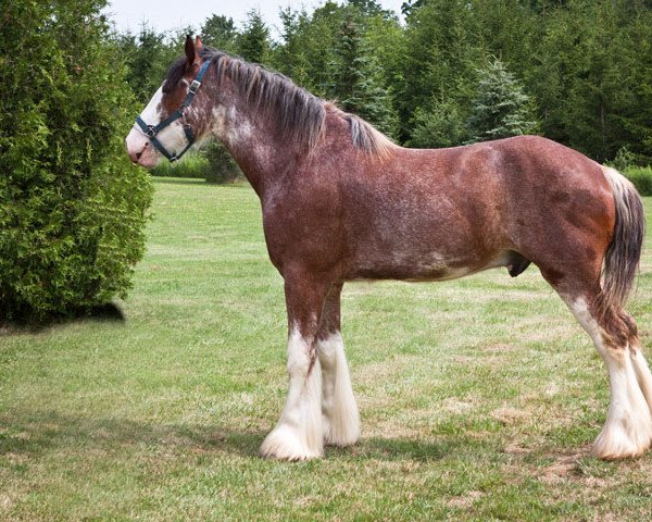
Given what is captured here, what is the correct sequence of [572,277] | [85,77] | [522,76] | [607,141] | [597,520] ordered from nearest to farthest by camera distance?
[597,520]
[572,277]
[85,77]
[607,141]
[522,76]

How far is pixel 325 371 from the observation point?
5.61m

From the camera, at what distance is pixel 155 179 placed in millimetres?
39438

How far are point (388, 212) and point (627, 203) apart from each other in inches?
57.7

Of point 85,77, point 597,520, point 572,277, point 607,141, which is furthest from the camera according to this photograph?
point 607,141

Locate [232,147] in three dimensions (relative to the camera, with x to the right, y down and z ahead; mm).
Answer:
(-641, -774, 5562)

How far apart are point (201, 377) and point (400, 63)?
48.9 metres

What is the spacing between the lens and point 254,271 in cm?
1488

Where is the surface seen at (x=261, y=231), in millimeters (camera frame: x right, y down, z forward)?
(-1743, -806, 22000)

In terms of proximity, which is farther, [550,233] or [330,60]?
[330,60]

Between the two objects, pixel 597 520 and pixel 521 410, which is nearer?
pixel 597 520

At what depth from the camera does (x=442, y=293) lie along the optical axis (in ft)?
41.1

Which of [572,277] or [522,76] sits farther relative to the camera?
[522,76]

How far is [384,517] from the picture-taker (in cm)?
413

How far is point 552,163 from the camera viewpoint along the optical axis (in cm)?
497

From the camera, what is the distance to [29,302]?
29.9 ft

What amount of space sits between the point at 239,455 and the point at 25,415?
2092 millimetres

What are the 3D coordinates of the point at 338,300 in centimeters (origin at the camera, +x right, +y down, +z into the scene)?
(9, 27, 562)

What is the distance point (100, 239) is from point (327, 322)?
4.82 m

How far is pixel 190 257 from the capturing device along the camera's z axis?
17031 mm

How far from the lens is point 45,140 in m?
8.68

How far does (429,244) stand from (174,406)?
2751 mm

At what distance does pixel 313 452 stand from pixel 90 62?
20.3 feet
